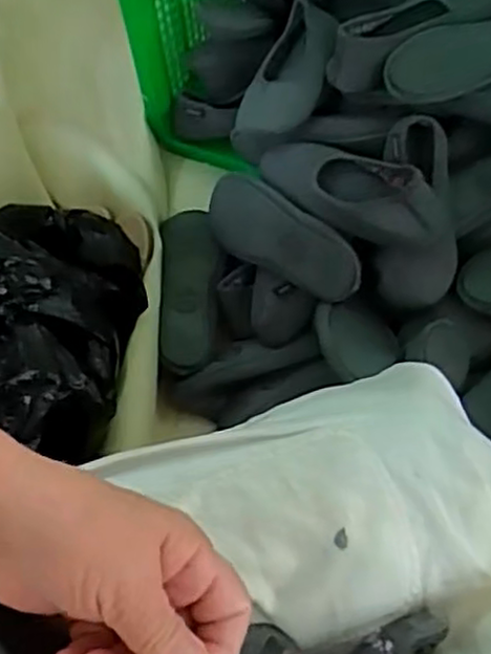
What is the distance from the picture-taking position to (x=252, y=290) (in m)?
0.885

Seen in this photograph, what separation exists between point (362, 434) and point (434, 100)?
0.610 m

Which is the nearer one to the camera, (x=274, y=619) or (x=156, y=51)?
(x=274, y=619)

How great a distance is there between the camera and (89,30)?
1.357 metres

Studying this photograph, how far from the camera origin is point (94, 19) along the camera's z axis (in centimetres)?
134.7

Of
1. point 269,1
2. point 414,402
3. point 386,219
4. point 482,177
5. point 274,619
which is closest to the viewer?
point 274,619

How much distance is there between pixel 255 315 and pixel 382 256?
0.164m

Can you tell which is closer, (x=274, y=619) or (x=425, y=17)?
(x=274, y=619)

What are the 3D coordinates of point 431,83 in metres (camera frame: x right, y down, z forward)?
(0.223, -0.292, 0.900)

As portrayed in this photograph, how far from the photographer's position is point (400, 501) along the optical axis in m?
0.390

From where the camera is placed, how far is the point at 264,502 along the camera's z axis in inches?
15.44

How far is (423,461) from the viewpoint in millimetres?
398

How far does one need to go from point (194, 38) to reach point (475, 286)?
516 mm

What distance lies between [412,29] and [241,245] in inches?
13.22

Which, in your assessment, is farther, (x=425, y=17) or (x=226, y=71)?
(x=226, y=71)

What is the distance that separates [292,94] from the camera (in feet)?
3.085

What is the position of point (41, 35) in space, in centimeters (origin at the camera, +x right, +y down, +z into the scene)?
(-36.6, -52.4, 135.9)

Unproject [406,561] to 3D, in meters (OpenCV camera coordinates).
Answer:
(0.086, 0.126, 0.395)

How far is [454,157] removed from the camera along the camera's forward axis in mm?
963

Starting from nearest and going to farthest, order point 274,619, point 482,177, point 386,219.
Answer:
1. point 274,619
2. point 386,219
3. point 482,177

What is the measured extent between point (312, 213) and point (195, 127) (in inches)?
10.76

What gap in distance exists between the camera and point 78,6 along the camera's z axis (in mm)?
1331

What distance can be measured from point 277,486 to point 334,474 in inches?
1.22
